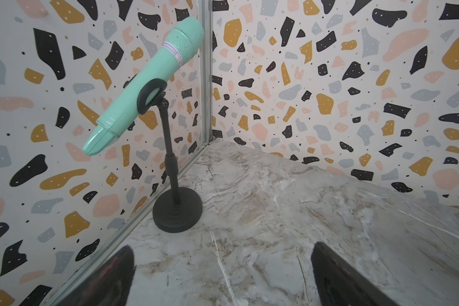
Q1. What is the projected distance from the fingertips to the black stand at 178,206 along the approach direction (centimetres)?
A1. 25.2 cm

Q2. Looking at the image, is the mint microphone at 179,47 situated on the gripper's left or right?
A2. left

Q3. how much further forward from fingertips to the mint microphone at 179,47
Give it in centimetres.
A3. 22.5 cm

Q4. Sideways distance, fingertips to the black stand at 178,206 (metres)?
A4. left: 0.102 m

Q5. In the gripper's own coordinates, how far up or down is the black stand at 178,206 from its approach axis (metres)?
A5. down: 0.206 m

